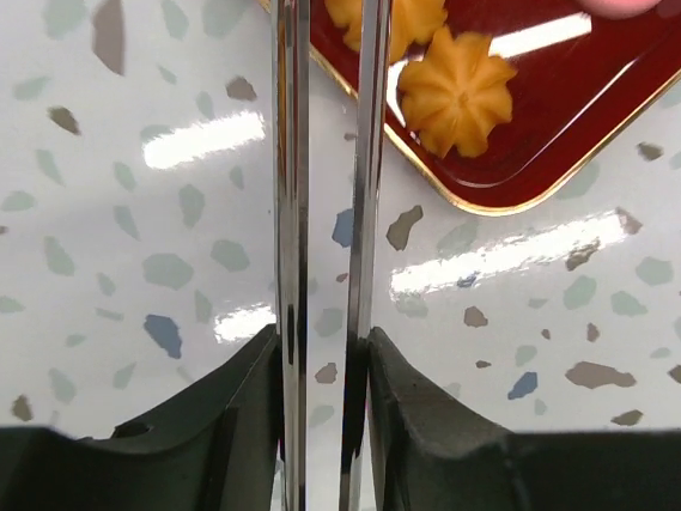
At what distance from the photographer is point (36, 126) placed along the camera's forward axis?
6.95 inches

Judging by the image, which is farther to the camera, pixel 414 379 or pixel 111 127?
pixel 111 127

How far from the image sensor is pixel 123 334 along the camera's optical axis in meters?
0.195

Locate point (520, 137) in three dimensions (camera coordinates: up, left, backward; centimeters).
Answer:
(4.5, -6.8, -17.4)

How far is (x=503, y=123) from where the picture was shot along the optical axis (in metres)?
0.172

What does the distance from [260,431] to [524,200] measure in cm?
11.7

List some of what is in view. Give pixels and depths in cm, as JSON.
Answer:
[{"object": "tray", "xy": [558, 98], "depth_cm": 17.1}, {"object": "orange flower-shaped cookie", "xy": [456, 91], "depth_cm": 15.9}]

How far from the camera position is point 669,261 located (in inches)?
7.40

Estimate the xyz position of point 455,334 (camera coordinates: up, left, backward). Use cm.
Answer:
(-3.3, -4.8, -19.5)

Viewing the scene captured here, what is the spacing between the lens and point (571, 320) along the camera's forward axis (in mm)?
194

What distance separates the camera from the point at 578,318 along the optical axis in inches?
7.62

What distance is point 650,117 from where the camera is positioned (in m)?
0.175

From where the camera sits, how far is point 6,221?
185 mm

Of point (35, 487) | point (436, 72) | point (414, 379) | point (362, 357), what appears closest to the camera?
point (35, 487)

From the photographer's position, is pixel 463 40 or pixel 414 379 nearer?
pixel 414 379

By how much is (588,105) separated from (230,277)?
152 millimetres

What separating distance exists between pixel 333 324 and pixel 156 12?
135mm

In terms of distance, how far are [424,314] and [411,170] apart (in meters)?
0.059
